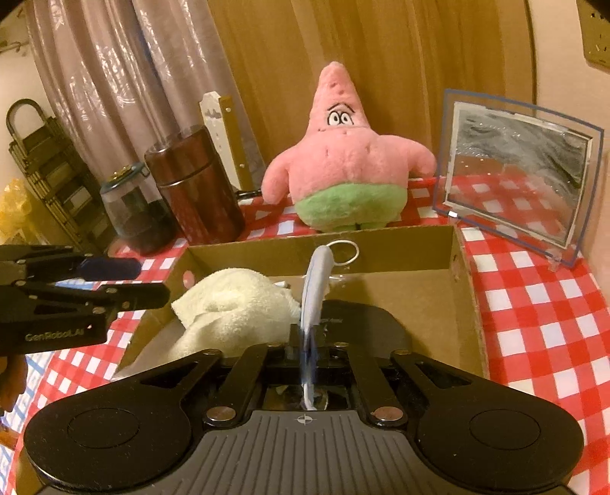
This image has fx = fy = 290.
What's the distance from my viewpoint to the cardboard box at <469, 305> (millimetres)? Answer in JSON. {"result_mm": 207}
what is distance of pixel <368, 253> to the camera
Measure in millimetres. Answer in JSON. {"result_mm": 313}
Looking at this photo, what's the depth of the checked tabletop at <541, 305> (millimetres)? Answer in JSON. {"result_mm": 228}
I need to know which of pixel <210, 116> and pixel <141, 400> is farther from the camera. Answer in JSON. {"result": "pixel <210, 116>"}
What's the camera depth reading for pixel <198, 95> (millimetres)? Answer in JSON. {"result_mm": 1189}
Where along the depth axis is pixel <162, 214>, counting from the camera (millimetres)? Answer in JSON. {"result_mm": 489}
